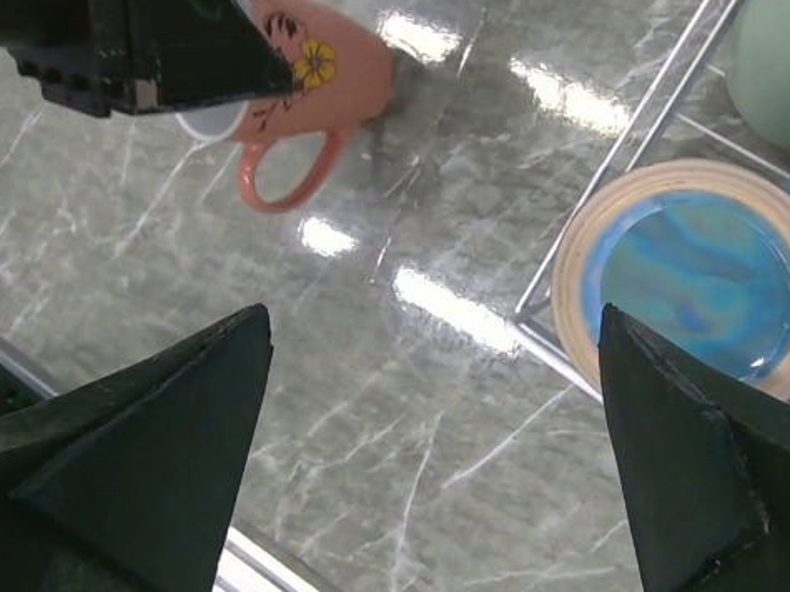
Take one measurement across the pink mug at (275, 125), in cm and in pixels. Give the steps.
Physical span ≈ 10.8 cm
Opposite edges: (246, 202), (322, 4)
Span in the image = sqrt((322 - 246)^2 + (202 - 4)^2) = 212 px
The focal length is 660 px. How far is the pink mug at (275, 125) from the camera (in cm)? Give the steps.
Depth = focal length * physical span / span in the image = 660 * 10.8 / 212 = 33.6 cm
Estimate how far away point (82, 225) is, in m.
0.494
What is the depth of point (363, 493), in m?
0.421
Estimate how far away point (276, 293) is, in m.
0.436
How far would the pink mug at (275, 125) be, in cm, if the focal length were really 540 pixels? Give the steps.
Depth = focal length * physical span / span in the image = 540 * 10.8 / 212 = 27.5 cm
